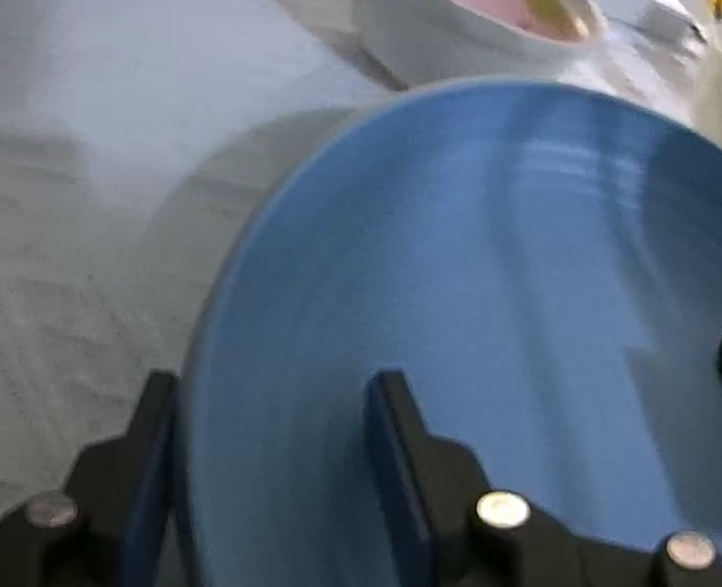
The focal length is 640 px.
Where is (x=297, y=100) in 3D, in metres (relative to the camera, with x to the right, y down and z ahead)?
(-0.022, -0.071, 0.225)

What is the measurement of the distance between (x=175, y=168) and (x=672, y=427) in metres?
0.162

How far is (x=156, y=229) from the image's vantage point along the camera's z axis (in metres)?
0.170

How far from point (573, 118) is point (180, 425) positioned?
0.139 meters

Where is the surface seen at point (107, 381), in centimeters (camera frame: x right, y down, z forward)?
(-5.9, 2.2, 14.0)

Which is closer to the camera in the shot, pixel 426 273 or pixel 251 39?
pixel 426 273

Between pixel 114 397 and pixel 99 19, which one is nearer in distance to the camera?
pixel 114 397

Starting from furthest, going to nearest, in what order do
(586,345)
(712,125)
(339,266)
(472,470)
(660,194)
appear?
(712,125) > (660,194) > (586,345) > (339,266) > (472,470)

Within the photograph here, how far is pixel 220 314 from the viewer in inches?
4.30

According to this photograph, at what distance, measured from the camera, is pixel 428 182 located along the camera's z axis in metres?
0.160

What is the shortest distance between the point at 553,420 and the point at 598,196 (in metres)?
0.071

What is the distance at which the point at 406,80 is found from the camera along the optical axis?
0.780ft

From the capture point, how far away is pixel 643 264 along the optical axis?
0.178 meters

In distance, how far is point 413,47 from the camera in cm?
22.1

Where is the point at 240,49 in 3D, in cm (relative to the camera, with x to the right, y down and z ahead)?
(-4.5, -9.5, 23.1)

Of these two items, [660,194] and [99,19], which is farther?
[99,19]

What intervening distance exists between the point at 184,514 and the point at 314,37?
0.715ft

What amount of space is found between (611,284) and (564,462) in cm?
5.7

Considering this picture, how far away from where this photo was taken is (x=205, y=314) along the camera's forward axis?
0.357 feet

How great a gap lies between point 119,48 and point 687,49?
0.437 meters

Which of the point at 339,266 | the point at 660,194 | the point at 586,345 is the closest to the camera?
the point at 339,266

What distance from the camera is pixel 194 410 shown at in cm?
9.9

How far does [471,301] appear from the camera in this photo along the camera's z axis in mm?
157
